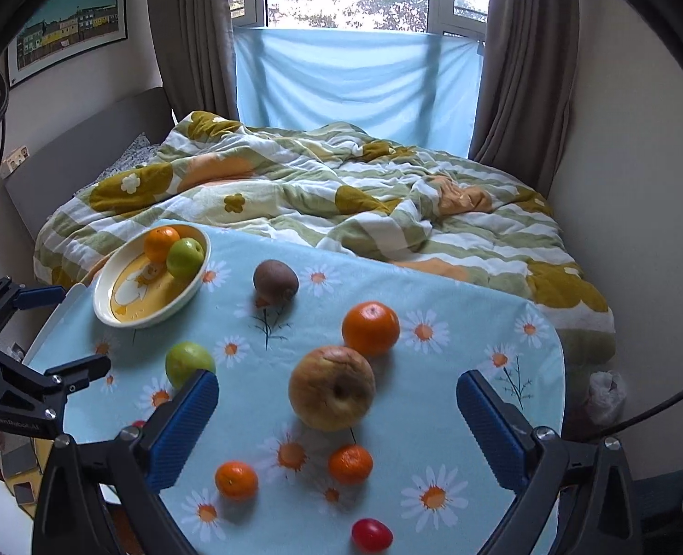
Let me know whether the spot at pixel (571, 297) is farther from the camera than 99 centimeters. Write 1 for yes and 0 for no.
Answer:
0
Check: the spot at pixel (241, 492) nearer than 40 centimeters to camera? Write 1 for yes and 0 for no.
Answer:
1
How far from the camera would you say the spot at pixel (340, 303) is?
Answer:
33.2 centimeters
